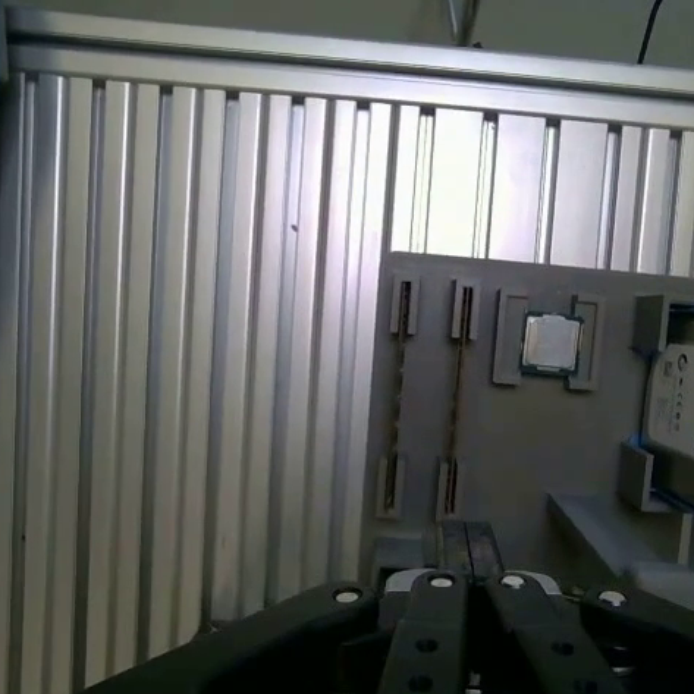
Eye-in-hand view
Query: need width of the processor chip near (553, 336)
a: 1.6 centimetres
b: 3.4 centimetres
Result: b
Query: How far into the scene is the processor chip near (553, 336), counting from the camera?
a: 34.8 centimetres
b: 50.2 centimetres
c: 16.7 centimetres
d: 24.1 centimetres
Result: a
